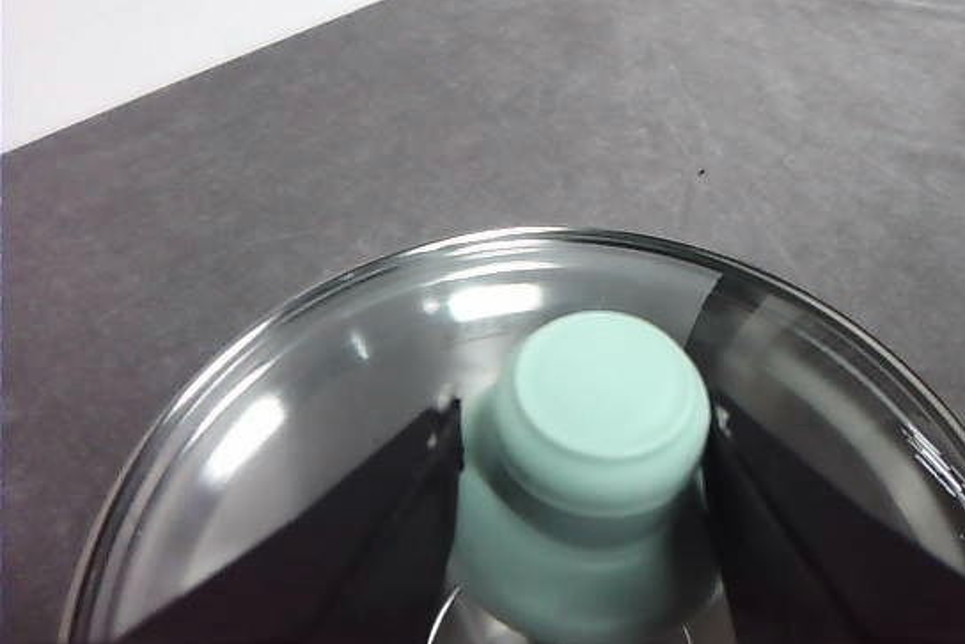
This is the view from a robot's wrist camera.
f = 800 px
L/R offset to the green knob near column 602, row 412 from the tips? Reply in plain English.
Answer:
To be in line with the green knob near column 602, row 412, the fingertips should slide 2 mm right.
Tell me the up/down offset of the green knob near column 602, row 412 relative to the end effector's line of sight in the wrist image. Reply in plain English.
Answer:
The vertical component of the green knob near column 602, row 412's offset from the gripper axis, in the wrist image, is 9 mm up.
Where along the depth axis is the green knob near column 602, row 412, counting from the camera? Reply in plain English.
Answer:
The camera's distance to the green knob near column 602, row 412 comes out to 108 mm.
